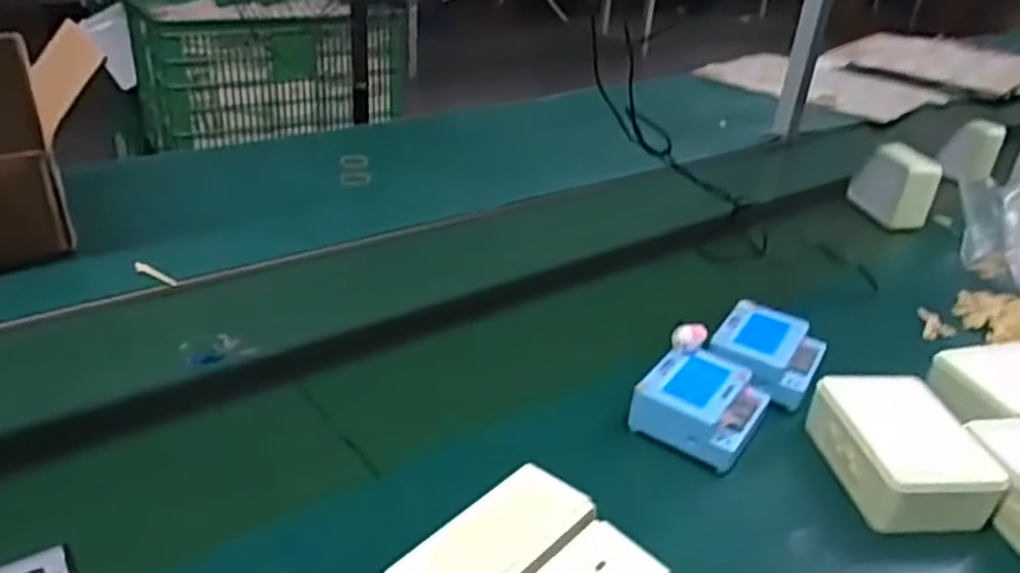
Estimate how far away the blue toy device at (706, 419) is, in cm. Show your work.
Edges: (639, 381), (752, 436)
True span ~ 11.7 cm
Span in pixels = sqrt((752 - 639)**2 + (436 - 381)**2) = 126 px
Focal length ~ 770 px
Distance from the camera = focal length * true span / span in pixels = 770 * 11.7 / 126 = 71.5 cm
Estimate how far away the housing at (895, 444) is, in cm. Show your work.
Edges: (825, 376), (969, 530)
True span ~ 18.6 cm
Span in pixels = sqrt((969 - 825)**2 + (530 - 376)**2) = 211 px
Distance from the camera = focal length * true span / span in pixels = 770 * 18.6 / 211 = 67.9 cm
